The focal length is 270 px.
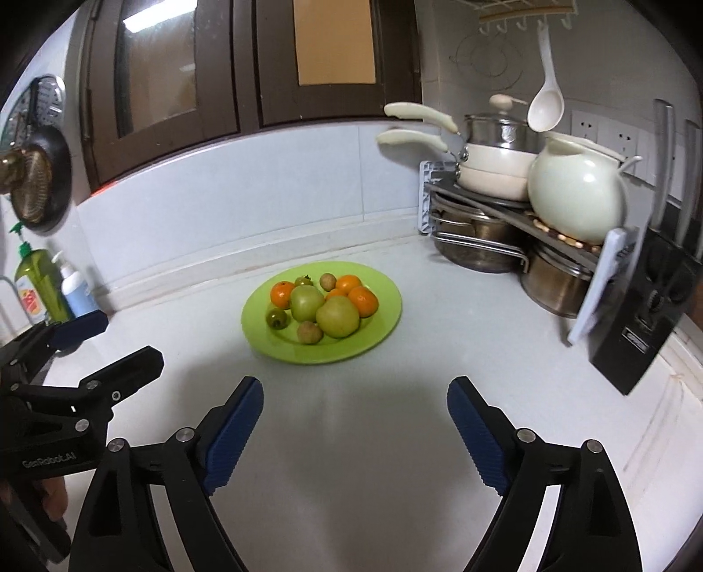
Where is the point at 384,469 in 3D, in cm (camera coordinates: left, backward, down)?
(-2.5, -19.9, 14.3)

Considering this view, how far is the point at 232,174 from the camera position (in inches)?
15.91

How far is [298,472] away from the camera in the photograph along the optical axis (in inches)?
7.85

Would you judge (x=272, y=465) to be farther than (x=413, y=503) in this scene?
Yes

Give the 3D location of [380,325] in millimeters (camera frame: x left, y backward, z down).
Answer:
(-31, -328, 29)

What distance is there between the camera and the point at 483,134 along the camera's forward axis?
351 millimetres

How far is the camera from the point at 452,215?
0.423 meters

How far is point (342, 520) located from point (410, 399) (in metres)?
0.137

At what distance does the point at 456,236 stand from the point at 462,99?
0.339 metres

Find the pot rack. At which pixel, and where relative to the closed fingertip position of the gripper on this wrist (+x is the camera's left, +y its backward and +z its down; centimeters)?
(505, 215), offset (-21.5, -20.6, -16.2)

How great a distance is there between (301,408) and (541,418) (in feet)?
0.828

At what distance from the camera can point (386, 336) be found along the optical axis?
13.14 inches

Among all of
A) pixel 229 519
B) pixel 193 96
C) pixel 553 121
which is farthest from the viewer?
pixel 193 96

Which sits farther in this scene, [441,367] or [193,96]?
[193,96]

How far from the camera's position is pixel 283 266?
501mm

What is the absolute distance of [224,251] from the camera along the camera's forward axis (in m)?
0.472

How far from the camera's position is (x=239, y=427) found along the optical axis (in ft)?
0.278

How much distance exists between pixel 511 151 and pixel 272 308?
17.52 inches
